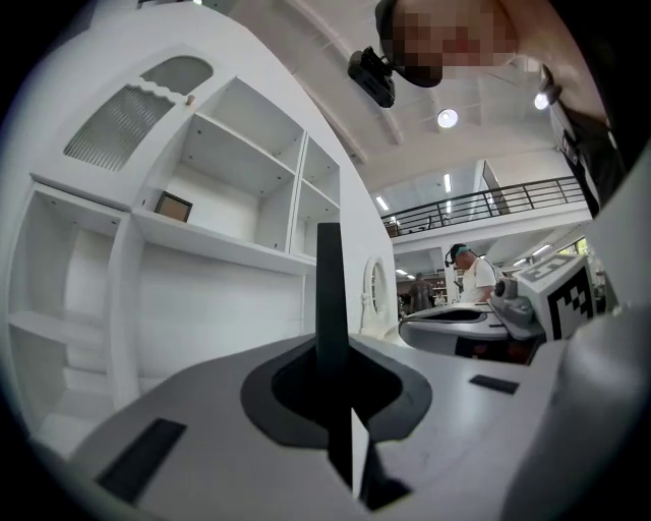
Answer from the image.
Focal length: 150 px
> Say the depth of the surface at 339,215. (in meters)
0.73 m
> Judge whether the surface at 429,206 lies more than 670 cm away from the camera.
no
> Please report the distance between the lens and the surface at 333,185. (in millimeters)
805 mm
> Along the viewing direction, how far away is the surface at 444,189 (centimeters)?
422 cm
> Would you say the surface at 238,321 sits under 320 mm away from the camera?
no
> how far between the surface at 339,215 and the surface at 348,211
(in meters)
0.68 m
